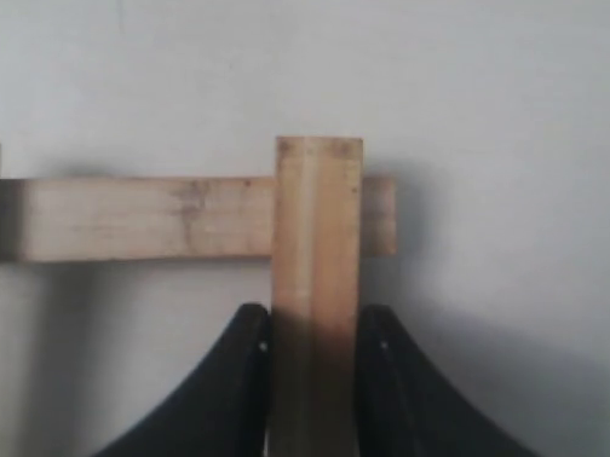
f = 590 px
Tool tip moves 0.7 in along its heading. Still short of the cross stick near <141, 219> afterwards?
no
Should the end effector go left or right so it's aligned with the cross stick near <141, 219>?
left
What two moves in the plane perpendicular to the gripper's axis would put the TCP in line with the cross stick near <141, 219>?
left: 1.3 in / up: 1.0 in
